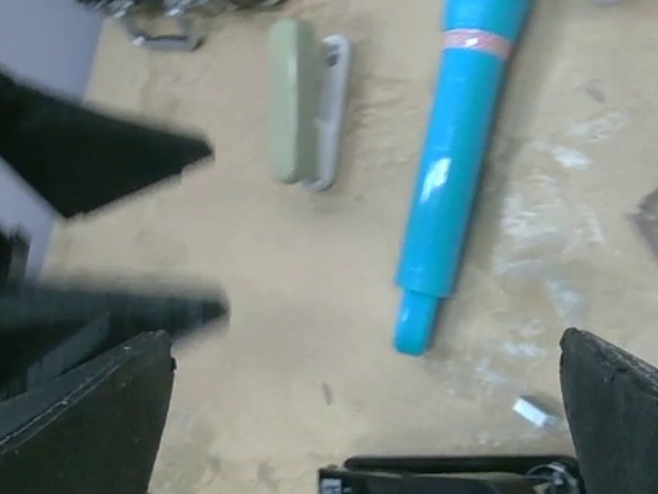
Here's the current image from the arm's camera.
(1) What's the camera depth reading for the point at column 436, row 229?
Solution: It's 0.358 m away.
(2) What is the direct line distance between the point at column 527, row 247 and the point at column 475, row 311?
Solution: About 0.045 m apart.
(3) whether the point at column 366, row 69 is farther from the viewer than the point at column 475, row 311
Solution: Yes.
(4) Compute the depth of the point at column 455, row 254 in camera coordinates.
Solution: Approximately 0.363 m.
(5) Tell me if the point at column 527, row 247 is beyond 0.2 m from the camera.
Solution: Yes.
